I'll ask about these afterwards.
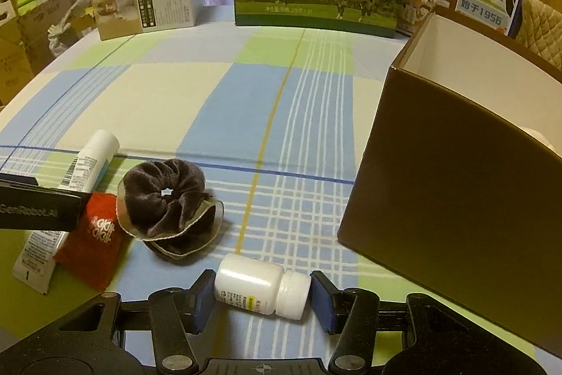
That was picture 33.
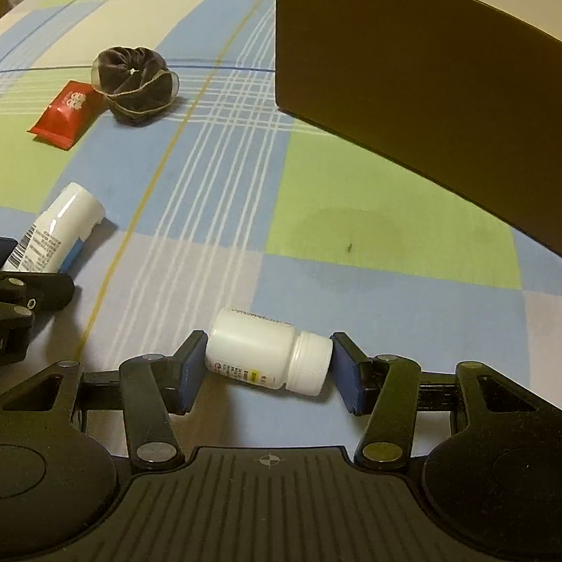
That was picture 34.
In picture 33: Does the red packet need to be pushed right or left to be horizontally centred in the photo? right
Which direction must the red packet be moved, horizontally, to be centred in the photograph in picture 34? right
